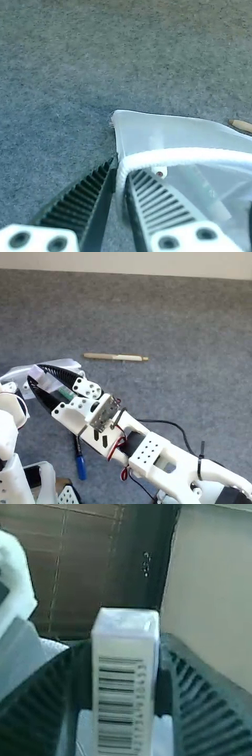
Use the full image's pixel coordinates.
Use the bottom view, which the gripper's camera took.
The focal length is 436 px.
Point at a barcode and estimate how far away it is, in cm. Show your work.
Pixel: (123, 707)
Opposite edges: (97, 704), (136, 708)
Size in pixels = sqrt((136 - 97)^2 + (708 - 704)^2) = 39 px
Real size ≈ 1.1 cm
Distance = focal length * real size / size in pixels = 436 * 1.1 / 39 = 12.3 cm
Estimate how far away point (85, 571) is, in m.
0.715
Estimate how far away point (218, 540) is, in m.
0.647
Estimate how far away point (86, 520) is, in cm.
69.6
